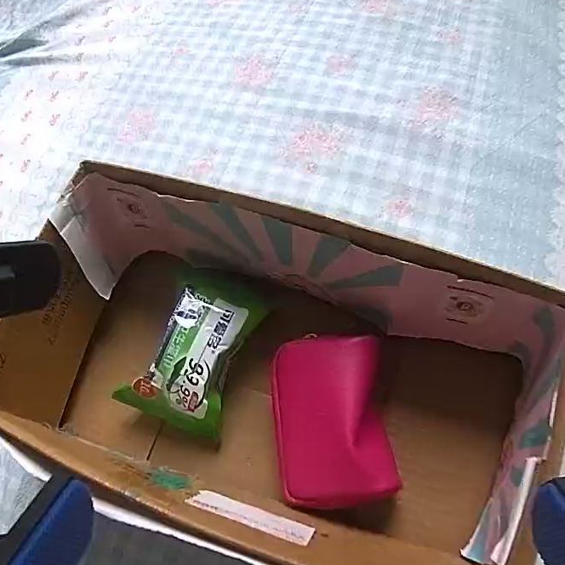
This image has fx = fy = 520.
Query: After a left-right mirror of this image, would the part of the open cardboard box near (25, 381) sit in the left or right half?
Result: Right.
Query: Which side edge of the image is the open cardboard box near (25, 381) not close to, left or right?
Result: Right.
